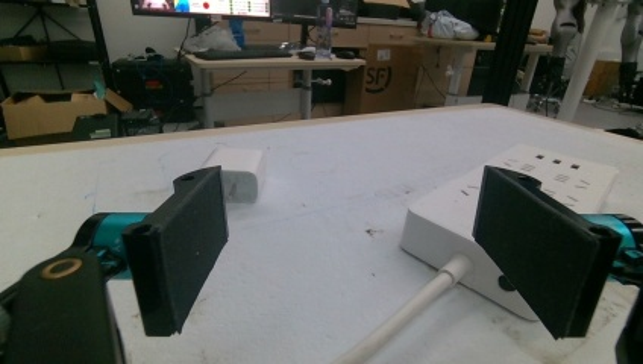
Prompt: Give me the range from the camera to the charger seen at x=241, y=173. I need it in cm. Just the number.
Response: 24.8

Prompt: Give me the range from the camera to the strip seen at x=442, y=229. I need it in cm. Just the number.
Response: 18.9

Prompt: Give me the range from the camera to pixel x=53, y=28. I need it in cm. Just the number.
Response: 243.8

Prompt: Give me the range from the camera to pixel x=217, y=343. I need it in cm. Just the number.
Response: 14.7

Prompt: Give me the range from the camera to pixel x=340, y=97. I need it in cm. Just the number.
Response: 291.5

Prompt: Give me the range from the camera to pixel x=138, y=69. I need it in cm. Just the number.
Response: 242.3

